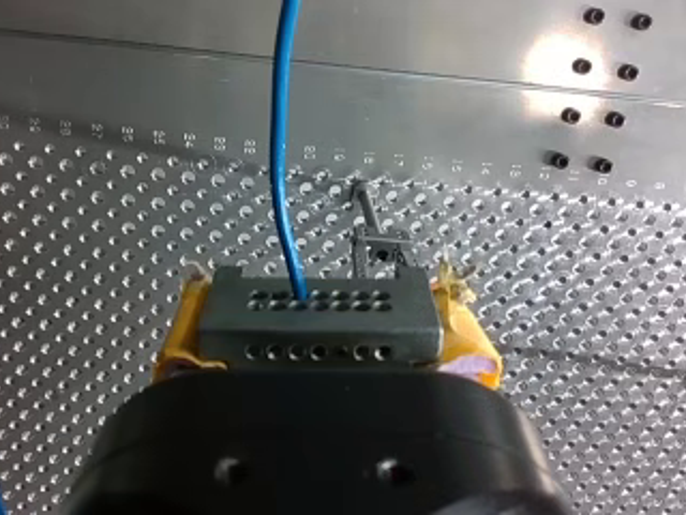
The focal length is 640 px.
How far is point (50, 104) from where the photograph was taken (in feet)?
1.337

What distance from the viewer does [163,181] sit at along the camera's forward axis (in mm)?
429

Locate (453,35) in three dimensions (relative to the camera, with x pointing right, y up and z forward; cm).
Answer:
(6.9, 13.8, 40.6)

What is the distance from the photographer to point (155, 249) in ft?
1.465

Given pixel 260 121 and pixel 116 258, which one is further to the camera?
pixel 116 258

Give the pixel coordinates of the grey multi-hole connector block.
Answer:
(316, 312)

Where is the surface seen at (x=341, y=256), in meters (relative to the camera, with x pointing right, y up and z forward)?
(-0.001, 0.001, 0.456)

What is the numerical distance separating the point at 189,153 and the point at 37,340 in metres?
0.185

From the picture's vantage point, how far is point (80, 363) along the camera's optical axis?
47.5 cm

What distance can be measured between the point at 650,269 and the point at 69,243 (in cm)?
41.2

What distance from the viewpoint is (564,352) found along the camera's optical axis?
1.620 feet

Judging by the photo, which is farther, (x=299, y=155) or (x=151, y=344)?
(x=151, y=344)

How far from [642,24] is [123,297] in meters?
0.388

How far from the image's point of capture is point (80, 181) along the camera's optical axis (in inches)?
16.79

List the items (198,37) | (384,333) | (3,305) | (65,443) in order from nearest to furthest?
1. (384,333)
2. (198,37)
3. (3,305)
4. (65,443)

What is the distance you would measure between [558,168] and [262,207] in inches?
7.90

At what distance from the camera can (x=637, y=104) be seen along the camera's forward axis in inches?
16.86

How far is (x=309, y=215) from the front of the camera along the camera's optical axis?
44.4 cm
